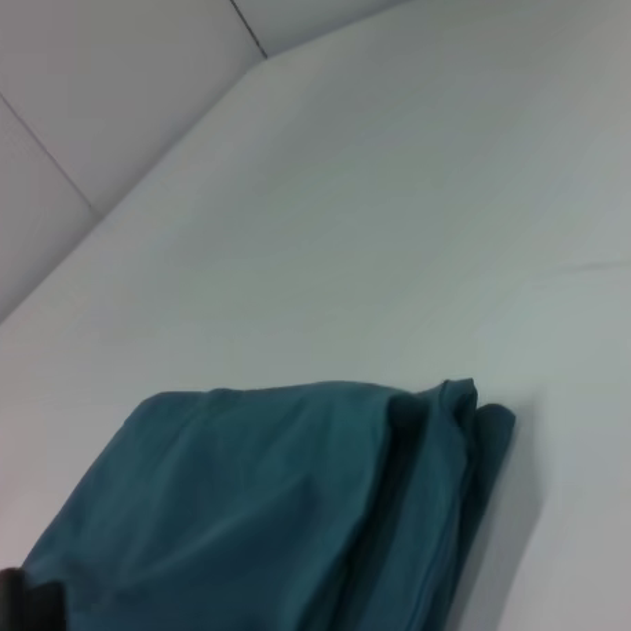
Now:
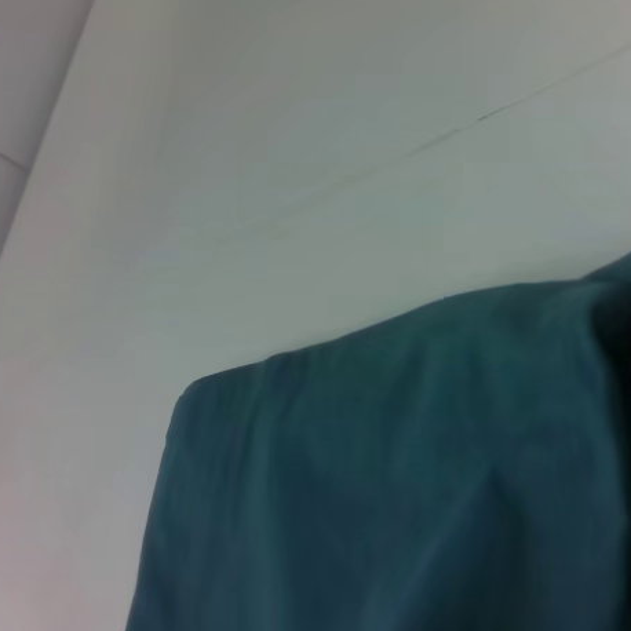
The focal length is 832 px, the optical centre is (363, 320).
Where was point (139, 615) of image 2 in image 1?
[52, 524]
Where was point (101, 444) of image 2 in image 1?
[71, 416]
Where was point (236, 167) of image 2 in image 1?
[254, 258]
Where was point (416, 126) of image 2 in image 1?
[377, 275]
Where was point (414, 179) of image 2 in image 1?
[359, 308]
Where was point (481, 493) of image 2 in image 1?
[298, 494]
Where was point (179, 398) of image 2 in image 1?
[144, 400]
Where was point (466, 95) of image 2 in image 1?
[414, 267]
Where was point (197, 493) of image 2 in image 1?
[127, 462]
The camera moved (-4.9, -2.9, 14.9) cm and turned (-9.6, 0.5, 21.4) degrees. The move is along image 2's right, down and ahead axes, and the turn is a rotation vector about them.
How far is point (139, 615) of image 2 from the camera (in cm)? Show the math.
Match in image 1: (52, 524)
Lens distortion: small
Corrected for the turn = (52, 524) rotated by (9.6, -0.5, -21.4) degrees = (123, 481)
Shift in y = 481 − 615 = -134 px
Pixels from centre = 481 − 320 = 161 px
Depth = (focal length × move down − pixels from centre × move ahead) / shift = (832 × (-2.9) − 161 × 14.9) / (-134) = (-2412.8 − 2398.9) / (-134) = -4811.7 / (-134) = 35.9 cm
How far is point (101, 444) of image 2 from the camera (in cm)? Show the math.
Match in image 1: (71, 416)
Lens distortion: small
Corrected for the turn = (71, 416) rotated by (9.6, -0.5, -21.4) degrees = (97, 379)
Shift in y = 379 − 444 = -65 px
Pixels from centre = 379 − 320 = 59 px
Depth = (focal length × move down − pixels from centre × move ahead) / shift = (832 × (-2.9) − 59 × 14.9) / (-65) = (-2412.8 − 879.1) / (-65) = -3291.9 / (-65) = 50.6 cm
